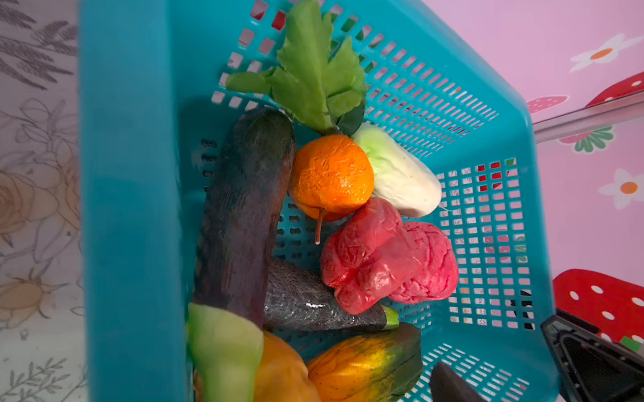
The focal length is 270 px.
Input: Relative to the camera, is point (504, 242) nearer than point (373, 377)?
Output: No.
Input: Relative to the camera, is point (374, 93) nearer than point (113, 155)?
Output: No.
Input: Relative to the camera, is point (597, 163) nearer than point (28, 289)?
Output: No.
Input: Report the depth value at point (445, 370). In millimeters, please. Reply in plain English.
Output: Somewhere near 84 mm.
Input: Taking depth into account, what's the distance between point (504, 242) and point (597, 163) in millimeters? Reply in plain English.
Output: About 387 mm apart.
Input: Straight-line distance, point (373, 377) to point (113, 155) in millimeters? Reply in plain English.
Output: ~180 mm
Input: dist point (28, 289) to point (445, 370) in millimeters? Reply in plain English.
Output: That's roughly 166 mm.
